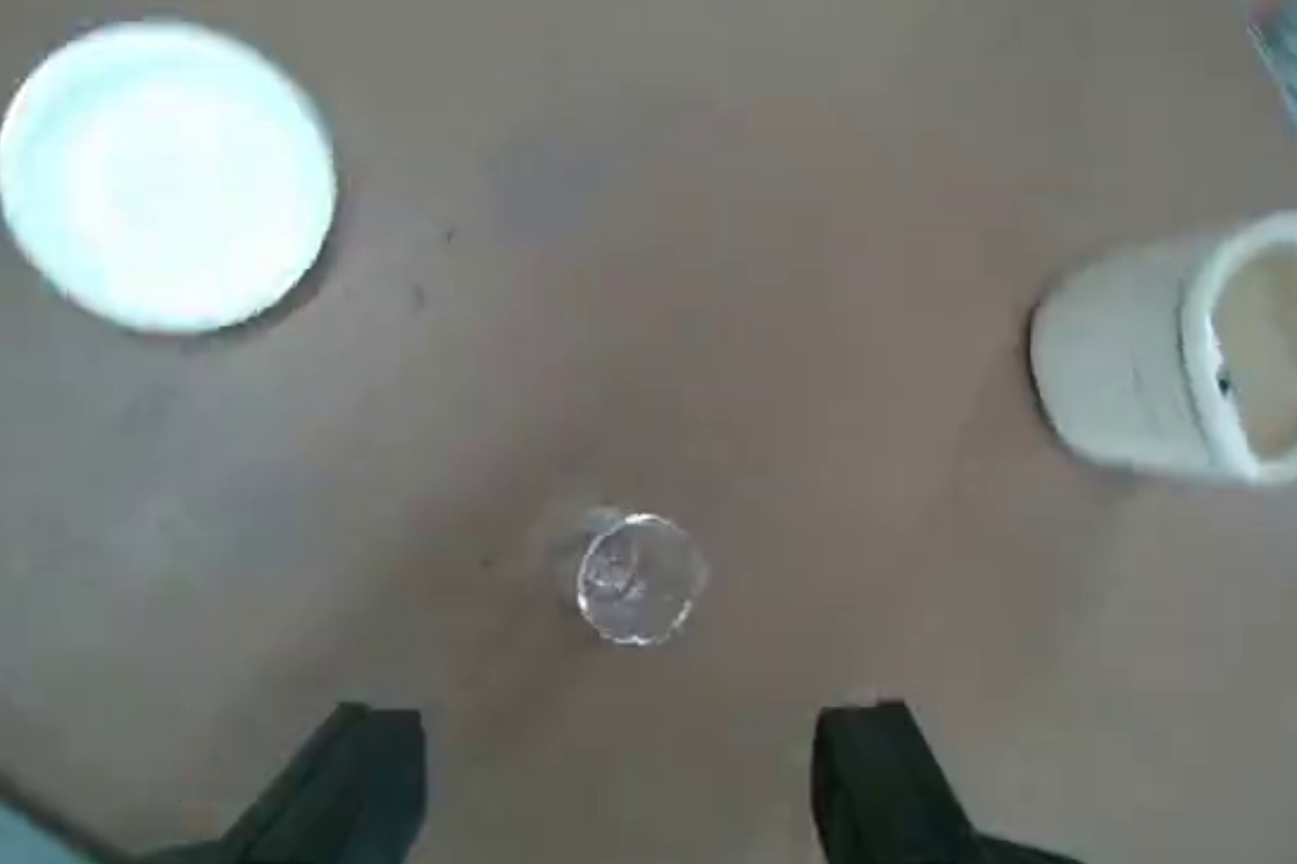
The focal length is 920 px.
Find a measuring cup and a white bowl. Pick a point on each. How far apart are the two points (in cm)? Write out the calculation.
Measuring cup: at (636, 577), depth ≈ 49.5 cm
White bowl: at (165, 172), depth ≈ 39.9 cm
Offset across the image ≈ 27.8 cm
Depth offset = 49.5 − 39.9 = 9.6 cm
Straight-line distance = √(offset across the image² + depth offset²) = √(27.8² + 9.6²) = 29.4 cm
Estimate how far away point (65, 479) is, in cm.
39.4
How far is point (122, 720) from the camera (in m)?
0.405
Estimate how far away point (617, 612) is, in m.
0.490
